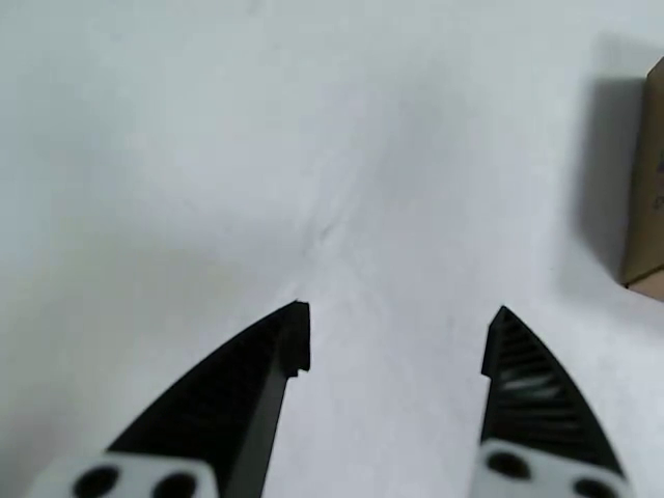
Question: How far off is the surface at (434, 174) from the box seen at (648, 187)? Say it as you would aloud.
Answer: one hundred five millimetres

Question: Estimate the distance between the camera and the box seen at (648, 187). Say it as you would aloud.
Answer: two hundred thirty-four millimetres

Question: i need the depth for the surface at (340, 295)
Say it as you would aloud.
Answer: two hundred sixteen millimetres

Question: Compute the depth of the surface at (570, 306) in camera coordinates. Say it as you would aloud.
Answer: two hundred twenty-seven millimetres

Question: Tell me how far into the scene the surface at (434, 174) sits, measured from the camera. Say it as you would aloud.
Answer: two hundred forty-four millimetres

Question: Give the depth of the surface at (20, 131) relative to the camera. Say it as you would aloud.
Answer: two hundred twenty-seven millimetres

